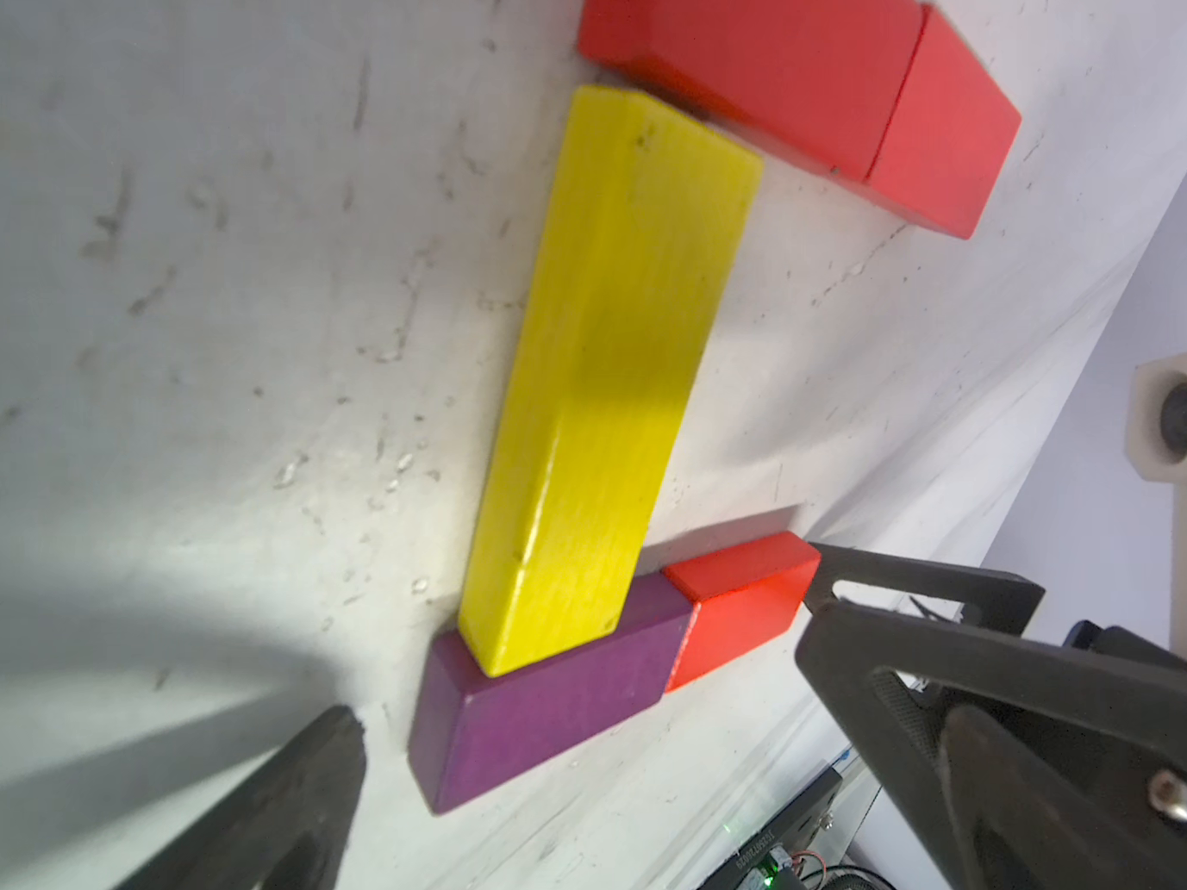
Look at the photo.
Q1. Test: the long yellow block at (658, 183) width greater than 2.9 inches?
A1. No

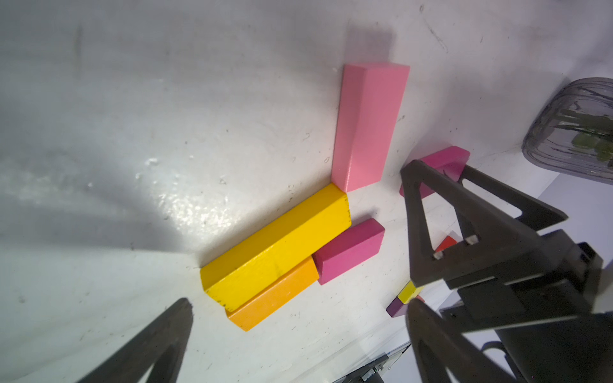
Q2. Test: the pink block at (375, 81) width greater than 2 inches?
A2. No

